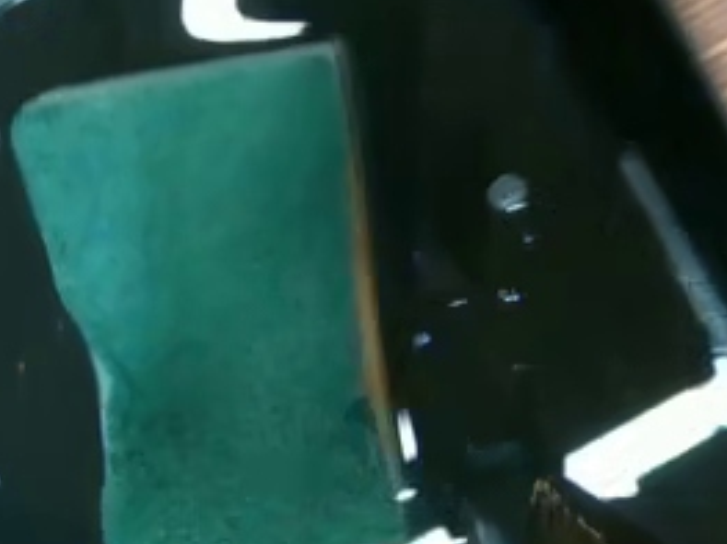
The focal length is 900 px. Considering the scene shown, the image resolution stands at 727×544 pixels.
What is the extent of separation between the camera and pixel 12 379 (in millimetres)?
187

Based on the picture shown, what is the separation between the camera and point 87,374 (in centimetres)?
18.7

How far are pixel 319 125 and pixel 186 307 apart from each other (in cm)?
3.9

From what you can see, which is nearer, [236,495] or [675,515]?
[236,495]

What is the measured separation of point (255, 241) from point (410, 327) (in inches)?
1.86

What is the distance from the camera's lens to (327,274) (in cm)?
15.3

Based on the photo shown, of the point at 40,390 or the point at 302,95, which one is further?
the point at 40,390

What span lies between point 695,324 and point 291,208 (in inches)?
3.43

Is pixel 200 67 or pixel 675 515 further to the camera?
pixel 675 515

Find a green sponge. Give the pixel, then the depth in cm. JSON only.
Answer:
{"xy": [222, 310], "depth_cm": 15.4}

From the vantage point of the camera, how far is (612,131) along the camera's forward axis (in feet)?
0.573

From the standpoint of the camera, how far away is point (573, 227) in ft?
0.590

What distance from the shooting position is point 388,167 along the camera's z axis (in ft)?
0.574

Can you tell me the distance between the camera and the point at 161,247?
0.149 metres

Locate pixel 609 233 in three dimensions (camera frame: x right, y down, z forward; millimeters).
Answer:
(46, -8, 180)

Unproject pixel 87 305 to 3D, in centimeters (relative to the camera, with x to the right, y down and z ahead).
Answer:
(-4.8, 0.6, 15.2)

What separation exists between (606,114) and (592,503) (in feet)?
0.331

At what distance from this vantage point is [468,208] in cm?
17.8
